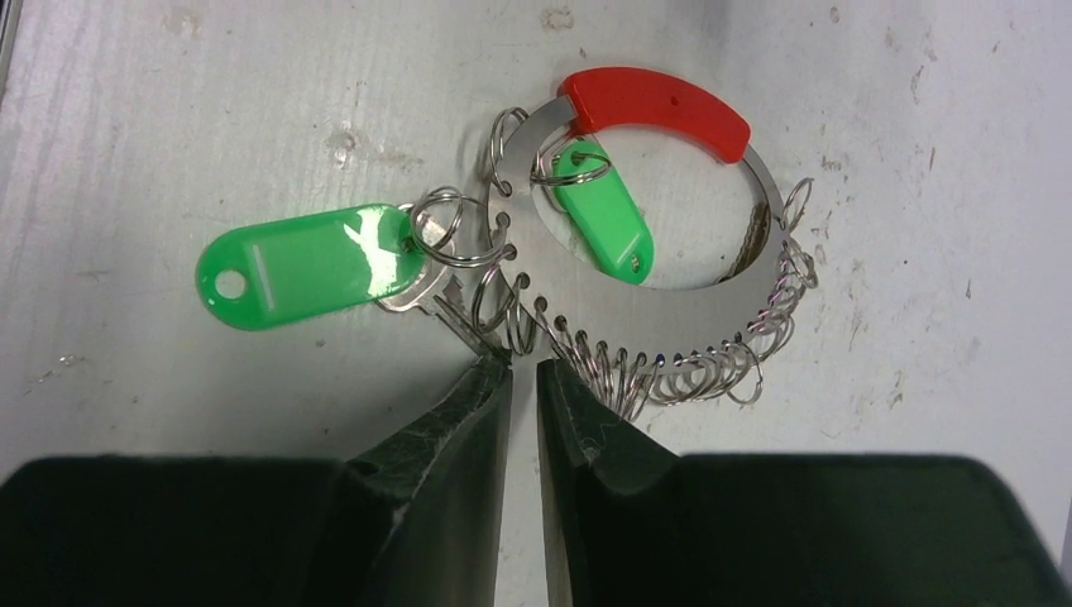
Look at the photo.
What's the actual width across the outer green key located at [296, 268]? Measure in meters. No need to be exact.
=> About 0.02 meters.
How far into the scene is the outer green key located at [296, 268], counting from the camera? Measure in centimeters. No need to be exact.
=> About 12 centimeters.
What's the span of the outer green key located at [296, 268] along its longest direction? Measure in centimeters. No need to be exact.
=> About 5 centimeters.
